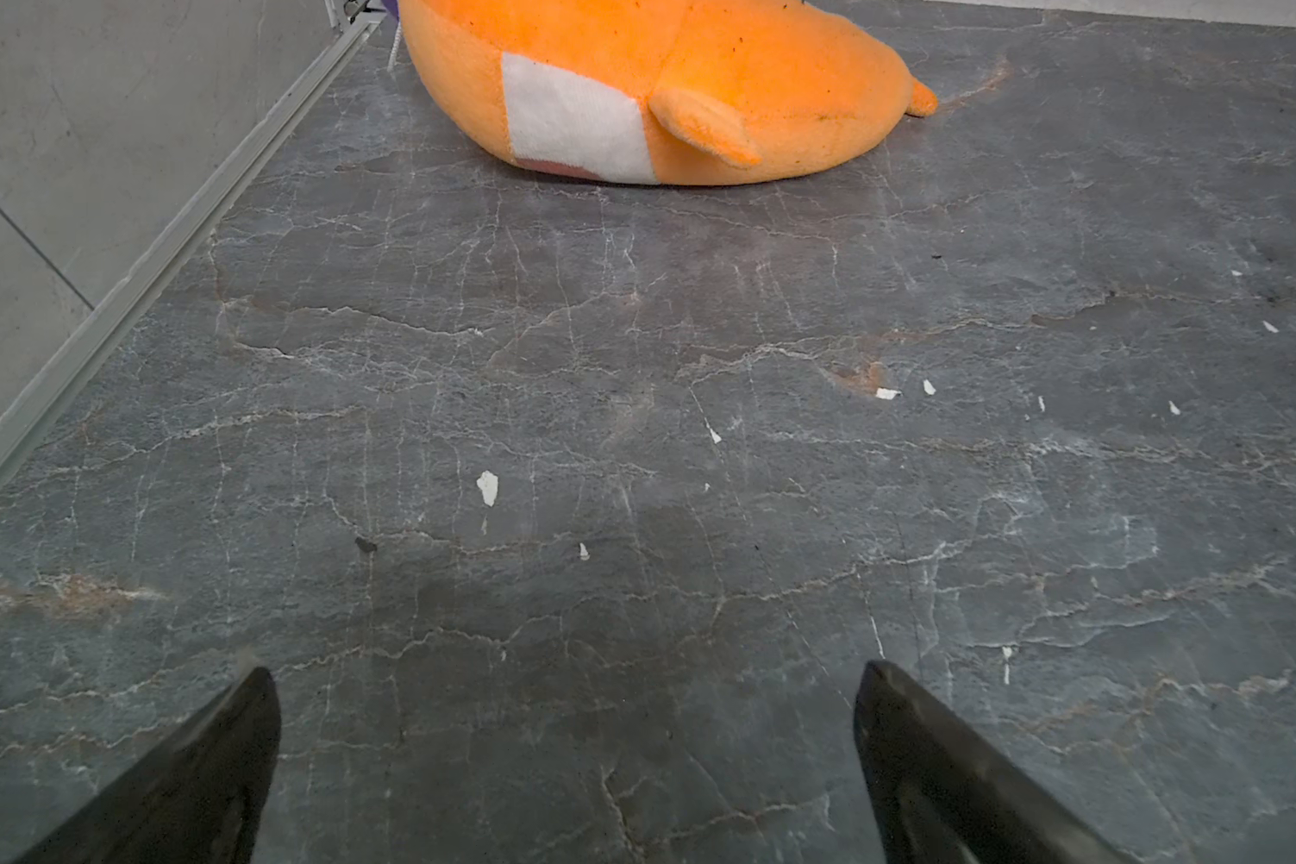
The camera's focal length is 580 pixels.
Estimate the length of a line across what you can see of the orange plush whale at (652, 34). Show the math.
Physical span: about 17.8 cm
Edges: (402, 27), (878, 41)
Span in pixels = sqrt((878 - 402)^2 + (41 - 27)^2) = 476 px
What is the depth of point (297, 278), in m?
0.226
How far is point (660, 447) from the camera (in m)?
0.180
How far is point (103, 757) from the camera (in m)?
0.139
